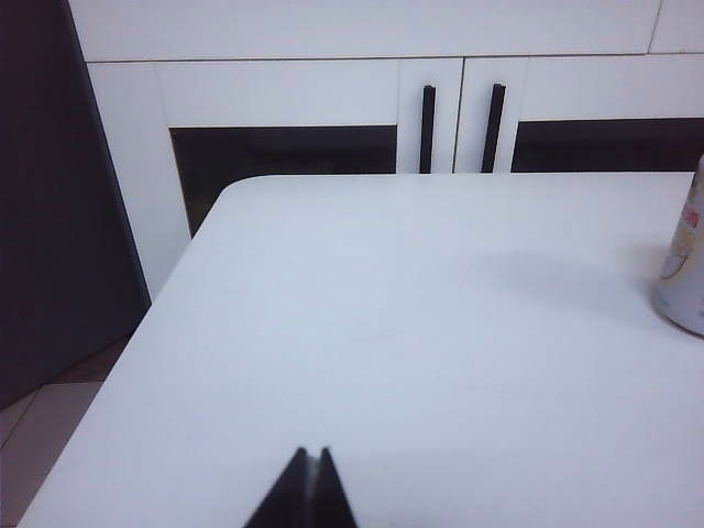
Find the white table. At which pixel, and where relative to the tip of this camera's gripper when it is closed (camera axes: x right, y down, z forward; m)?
(385, 330), offset (0.024, 0.003, 0.219)

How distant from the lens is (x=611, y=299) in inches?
13.38

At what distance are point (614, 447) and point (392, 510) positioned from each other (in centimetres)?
11.0

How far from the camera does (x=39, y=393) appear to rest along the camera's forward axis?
134.4 cm

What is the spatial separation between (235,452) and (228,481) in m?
0.01

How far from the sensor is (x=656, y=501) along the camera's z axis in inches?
8.28

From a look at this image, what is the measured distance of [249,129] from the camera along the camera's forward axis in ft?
1.86

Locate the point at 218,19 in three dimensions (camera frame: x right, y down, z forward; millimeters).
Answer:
(-145, -249, 508)

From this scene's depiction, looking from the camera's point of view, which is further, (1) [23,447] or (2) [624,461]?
(1) [23,447]

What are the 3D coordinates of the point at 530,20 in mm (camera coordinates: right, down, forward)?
(175, -253, 518)

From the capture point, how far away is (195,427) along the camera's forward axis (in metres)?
0.25

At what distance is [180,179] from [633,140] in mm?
535

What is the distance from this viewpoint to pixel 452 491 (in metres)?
0.22

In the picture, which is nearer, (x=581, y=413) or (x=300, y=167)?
(x=581, y=413)

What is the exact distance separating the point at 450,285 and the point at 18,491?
3.938 ft

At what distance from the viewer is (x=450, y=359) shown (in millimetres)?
289

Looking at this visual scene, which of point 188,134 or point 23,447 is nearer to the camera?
point 188,134

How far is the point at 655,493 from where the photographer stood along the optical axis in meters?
0.21
